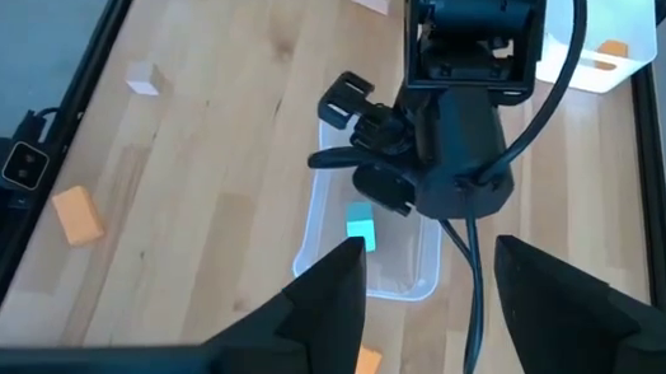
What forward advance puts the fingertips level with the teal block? Approx. 336 millimetres.
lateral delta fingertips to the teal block That's 51 millimetres left.
